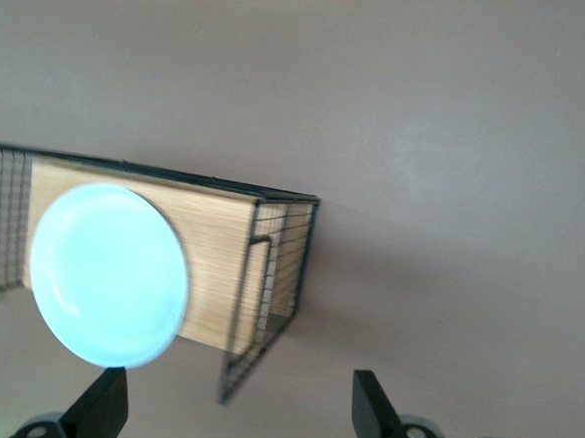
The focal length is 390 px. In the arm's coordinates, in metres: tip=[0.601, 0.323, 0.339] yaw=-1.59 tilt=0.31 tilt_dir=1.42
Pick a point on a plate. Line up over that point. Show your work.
Plate: at (108, 267)
Where the gripper would land: (339, 266)
Gap right in the picture ≈ -0.213 m
Gap up in the picture ≈ 0.014 m
Picture right, in the arm's axes = (cos(yaw), sin(yaw)) = (cos(-1.59), sin(-1.59)) = (-0.019, -1.000)
Picture up, in the arm's axes = (-sin(yaw), cos(yaw)) = (1.000, -0.019)
Move = gap right · picture right + gap up · picture up = -0.213 · (-0.019, -1.000) + 0.014 · (1.000, -0.019) = (0.018, 0.213) m
Target = tip + move = (0.601, 0.323) + (0.018, 0.213) = (0.619, 0.536) m
Distance to move = √(0.018² + 0.213²) = 0.214 m
Lined up to begin with (within 0.02 m)? 0.214 ≥ 0.02, so no
